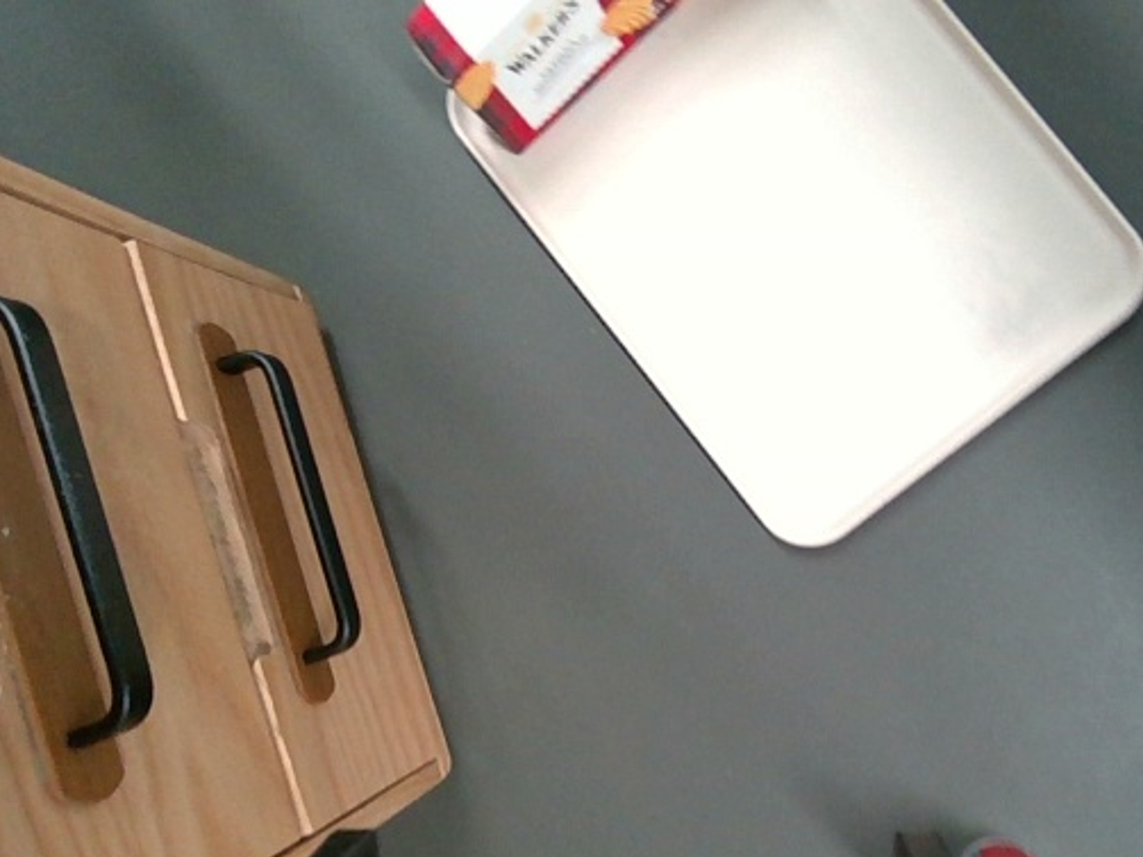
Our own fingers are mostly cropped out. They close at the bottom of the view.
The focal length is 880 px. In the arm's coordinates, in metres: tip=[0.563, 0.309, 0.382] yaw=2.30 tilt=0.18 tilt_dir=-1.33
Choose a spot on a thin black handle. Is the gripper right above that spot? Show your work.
Thin black handle: at (130, 680)
Going straight down, the gripper lands at: (773, 602)
Offset right in the image ≈ -0.210 m
Offset up in the image ≈ 0.002 m
Image right, in the arm's axes = (cos(yaw), sin(yaw)) = (cos(2.30), sin(2.30)) = (-0.666, 0.746)
Image up, in the arm's axes = (-sin(yaw), cos(yaw)) = (-0.746, -0.666)
Move = offset right · image right + offset up · image up = -0.210 · (-0.666, 0.746) + 0.002 · (-0.746, -0.666) = (0.138, -0.158) m
Target = tip + move = (0.563, 0.309) + (0.138, -0.158) = (0.701, 0.151) m
Distance to move = √(0.138² + (-0.158)²) = 0.210 m
Lined up (within 0.02 m)? 0.210 ≥ 0.02, so no
